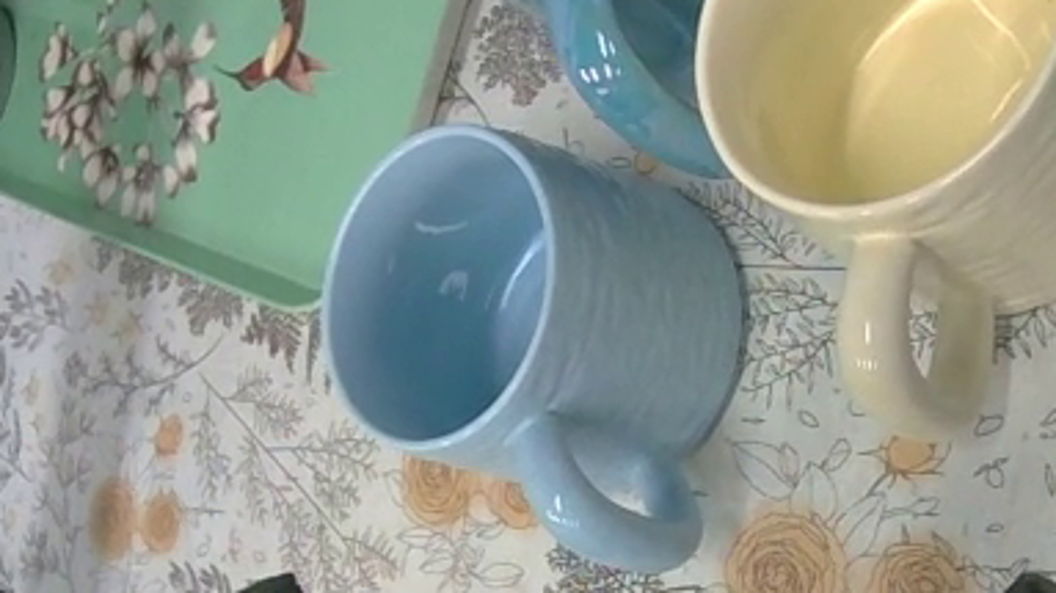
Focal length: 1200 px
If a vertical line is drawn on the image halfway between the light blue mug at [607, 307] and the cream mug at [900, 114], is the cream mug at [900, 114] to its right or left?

right

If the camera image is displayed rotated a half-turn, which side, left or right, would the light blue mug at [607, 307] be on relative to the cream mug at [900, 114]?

right

